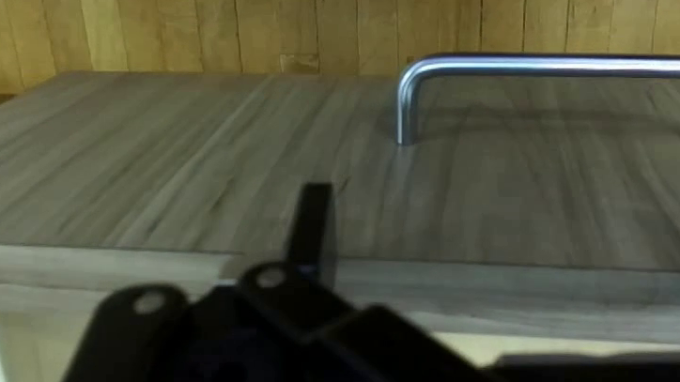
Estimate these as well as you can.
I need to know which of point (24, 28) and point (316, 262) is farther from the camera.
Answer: Point (24, 28).
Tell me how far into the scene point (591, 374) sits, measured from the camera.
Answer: Around 3.7 inches.
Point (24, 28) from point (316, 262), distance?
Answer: Around 40.7 inches.
